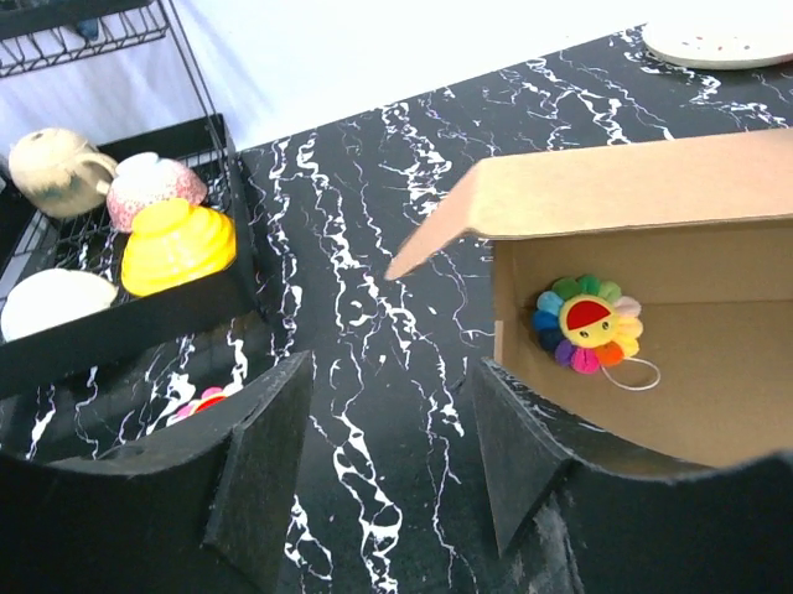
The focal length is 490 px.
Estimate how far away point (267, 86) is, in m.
0.66
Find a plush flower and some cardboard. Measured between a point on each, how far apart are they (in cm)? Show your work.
Plush flower: pixel (585, 322), depth ≈ 32.8 cm
Cardboard: pixel (716, 266), depth ≈ 32.1 cm
Gap in the image plane ≈ 9.4 cm
Depth gap = 32.8 - 32.1 = 0.7 cm
Distance = √(gap in the image plane² + depth gap²) = √(9.4² + 0.7²) = 9.4 cm
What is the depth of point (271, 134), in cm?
70.3
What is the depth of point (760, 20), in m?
0.60
